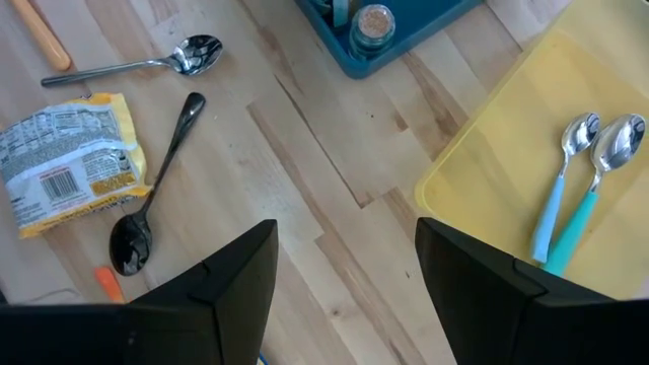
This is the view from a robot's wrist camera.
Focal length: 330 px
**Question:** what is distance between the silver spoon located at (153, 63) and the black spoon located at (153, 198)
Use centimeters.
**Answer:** I'd say 14.2 centimeters.

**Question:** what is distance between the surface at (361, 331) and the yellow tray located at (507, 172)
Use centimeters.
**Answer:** I'd say 21.9 centimeters.

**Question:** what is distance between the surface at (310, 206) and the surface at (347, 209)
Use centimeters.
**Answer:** I'd say 3.7 centimeters.

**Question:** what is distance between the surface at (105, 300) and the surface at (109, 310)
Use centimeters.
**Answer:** I'd say 37.9 centimeters.

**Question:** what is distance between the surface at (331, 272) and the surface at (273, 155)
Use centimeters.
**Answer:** I'd say 13.3 centimeters.

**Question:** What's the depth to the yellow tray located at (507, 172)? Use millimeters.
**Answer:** Approximately 336 millimeters.

